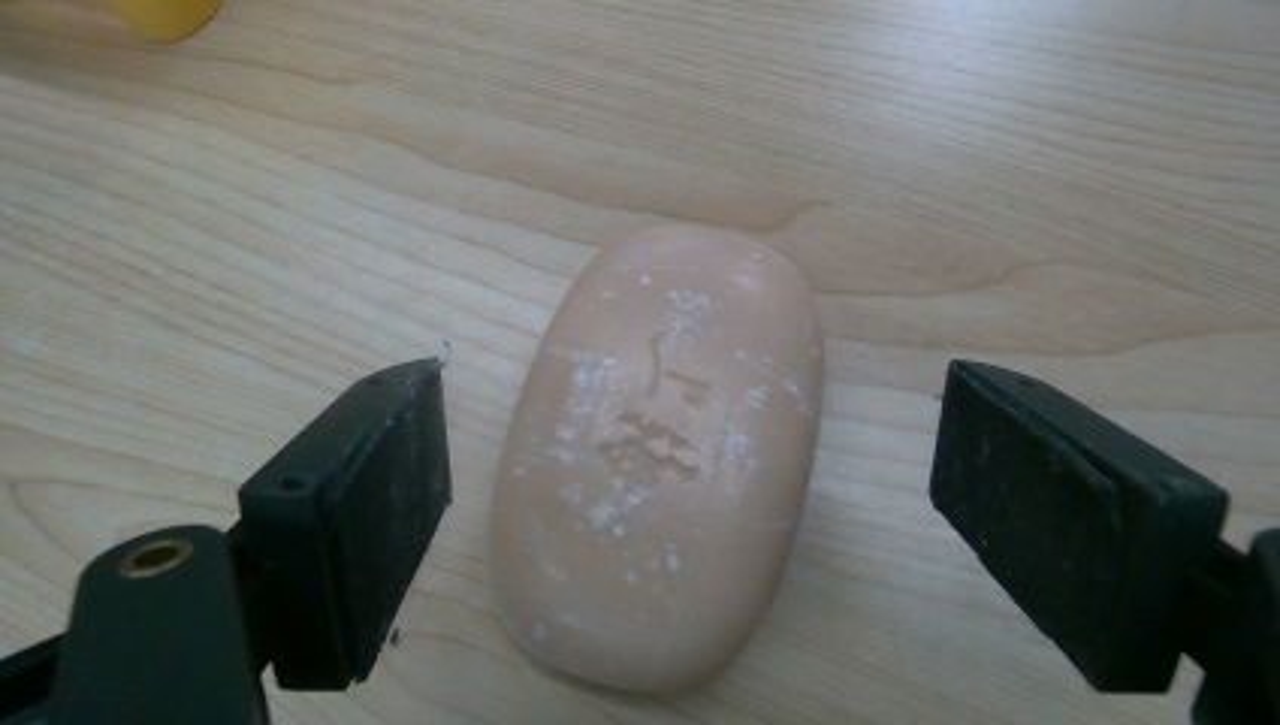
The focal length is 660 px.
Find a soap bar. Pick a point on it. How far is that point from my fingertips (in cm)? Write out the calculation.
Where the fingertips would meet: at (690, 400), depth ≈ 11.2 cm
Soap bar: at (650, 487), depth ≈ 11.3 cm
Forward = object depth − fingertip depth = 11.3 − 11.2 = 0.1 cm
Right of the fingertips ≈ -0.7 cm
Down from the fingertips ≈ 1.5 cm
Distance = √(forward² + right² + down²) = √(0.1² + (-0.7)² + 1.5²) = 1.7 cm
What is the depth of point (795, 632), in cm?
12.8
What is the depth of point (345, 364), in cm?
15.5
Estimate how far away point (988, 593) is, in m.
0.129
